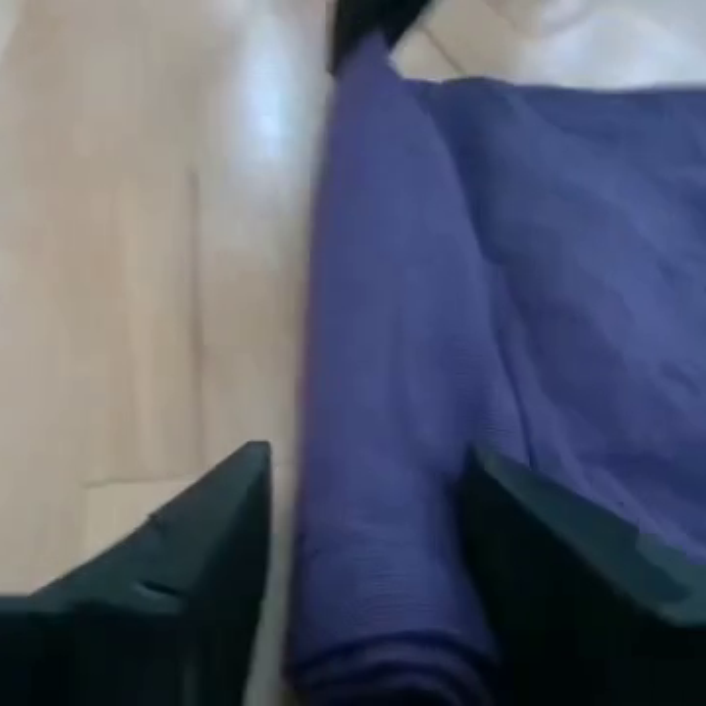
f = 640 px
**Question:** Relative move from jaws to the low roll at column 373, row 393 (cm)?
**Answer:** right by 0.1 centimetres; up by 0.6 centimetres; forward by 1.5 centimetres

